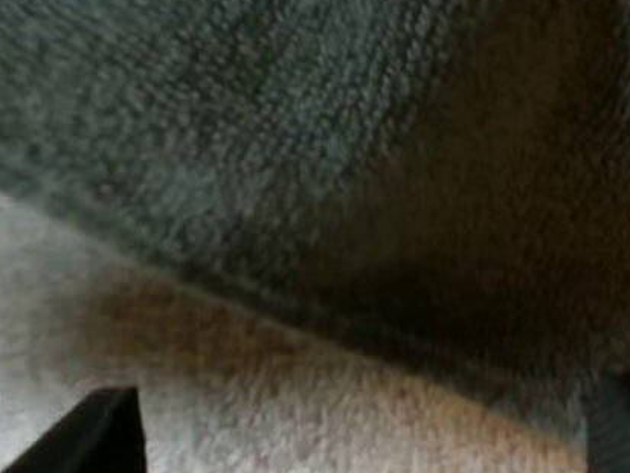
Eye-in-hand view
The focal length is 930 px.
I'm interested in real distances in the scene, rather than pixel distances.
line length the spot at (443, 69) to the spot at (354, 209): 25 millimeters.
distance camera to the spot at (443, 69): 136 millimeters.
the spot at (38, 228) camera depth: 186 millimeters.
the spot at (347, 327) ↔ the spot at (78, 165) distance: 51 millimeters.
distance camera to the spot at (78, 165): 141 millimeters.
